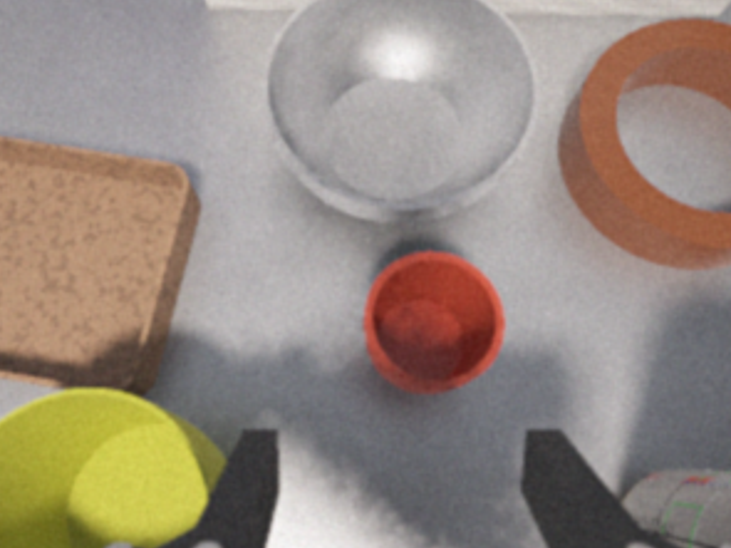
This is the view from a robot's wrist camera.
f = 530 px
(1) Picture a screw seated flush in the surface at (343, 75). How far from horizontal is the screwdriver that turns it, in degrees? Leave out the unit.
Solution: 52
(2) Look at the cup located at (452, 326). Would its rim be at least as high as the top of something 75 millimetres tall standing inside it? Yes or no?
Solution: no
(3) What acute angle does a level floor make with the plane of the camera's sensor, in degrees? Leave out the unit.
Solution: 19
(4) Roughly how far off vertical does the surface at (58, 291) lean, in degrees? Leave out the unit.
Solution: 90
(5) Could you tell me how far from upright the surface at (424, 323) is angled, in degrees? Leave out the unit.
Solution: 90
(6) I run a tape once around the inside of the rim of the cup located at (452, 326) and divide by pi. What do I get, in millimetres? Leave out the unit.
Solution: 41
